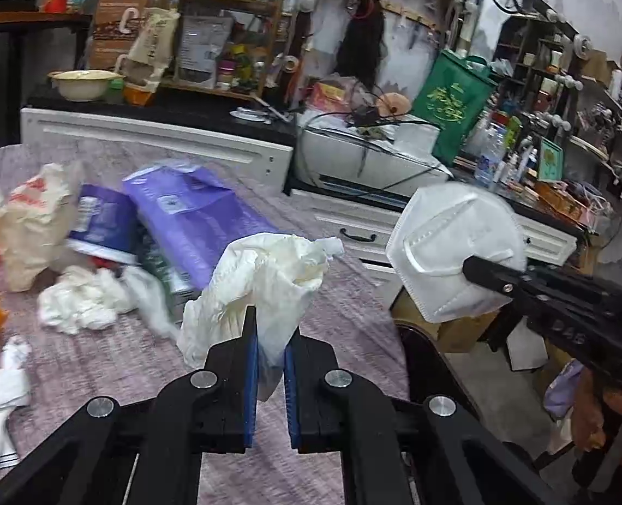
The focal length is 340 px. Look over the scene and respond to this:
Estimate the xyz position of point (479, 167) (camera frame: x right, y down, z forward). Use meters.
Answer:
(0.570, -0.272, 0.996)

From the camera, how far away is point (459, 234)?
231 mm

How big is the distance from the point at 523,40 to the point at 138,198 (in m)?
2.903

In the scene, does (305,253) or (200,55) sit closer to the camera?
(305,253)

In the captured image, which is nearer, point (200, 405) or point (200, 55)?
point (200, 405)

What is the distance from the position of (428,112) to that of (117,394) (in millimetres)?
1021

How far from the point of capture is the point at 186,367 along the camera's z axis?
24.6 cm

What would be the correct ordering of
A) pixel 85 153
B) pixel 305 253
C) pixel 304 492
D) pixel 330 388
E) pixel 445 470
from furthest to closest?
1. pixel 85 153
2. pixel 304 492
3. pixel 305 253
4. pixel 330 388
5. pixel 445 470

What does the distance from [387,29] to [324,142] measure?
2.075 ft

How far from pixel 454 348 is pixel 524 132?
1001 millimetres

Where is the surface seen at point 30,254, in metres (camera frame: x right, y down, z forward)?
(-0.214, 0.006, 0.192)

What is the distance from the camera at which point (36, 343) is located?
199 mm

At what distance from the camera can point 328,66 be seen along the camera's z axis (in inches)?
40.04

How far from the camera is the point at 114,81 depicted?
737mm

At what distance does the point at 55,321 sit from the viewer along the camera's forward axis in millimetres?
213

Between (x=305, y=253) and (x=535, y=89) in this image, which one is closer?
(x=305, y=253)

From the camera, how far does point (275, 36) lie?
807mm

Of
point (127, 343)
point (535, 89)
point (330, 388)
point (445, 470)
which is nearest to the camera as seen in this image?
point (445, 470)

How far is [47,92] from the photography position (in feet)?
2.185

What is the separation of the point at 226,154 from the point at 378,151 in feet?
1.220

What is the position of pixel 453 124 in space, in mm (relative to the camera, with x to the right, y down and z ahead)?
(440, -374, 893)

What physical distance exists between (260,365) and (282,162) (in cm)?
74.3

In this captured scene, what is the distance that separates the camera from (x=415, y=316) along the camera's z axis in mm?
1208
